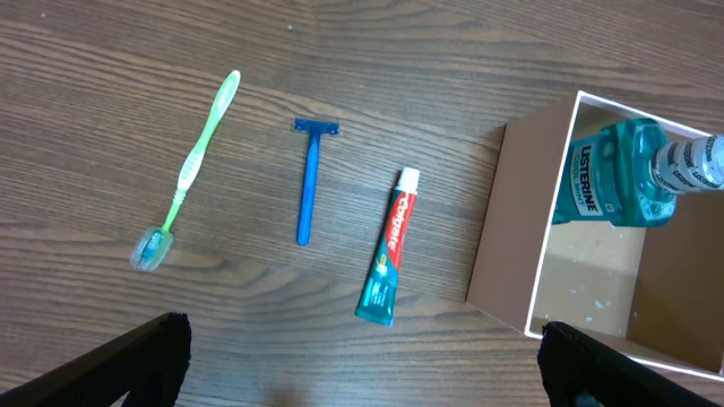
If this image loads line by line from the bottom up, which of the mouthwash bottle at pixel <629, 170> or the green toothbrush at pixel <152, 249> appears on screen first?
The green toothbrush
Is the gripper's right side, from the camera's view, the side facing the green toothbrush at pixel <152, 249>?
No
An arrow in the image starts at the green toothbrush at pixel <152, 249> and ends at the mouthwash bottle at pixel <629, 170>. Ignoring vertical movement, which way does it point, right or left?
Right
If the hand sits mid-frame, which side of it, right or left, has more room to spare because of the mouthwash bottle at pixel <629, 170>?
Left
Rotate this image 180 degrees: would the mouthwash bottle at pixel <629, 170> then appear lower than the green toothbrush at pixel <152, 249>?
Yes
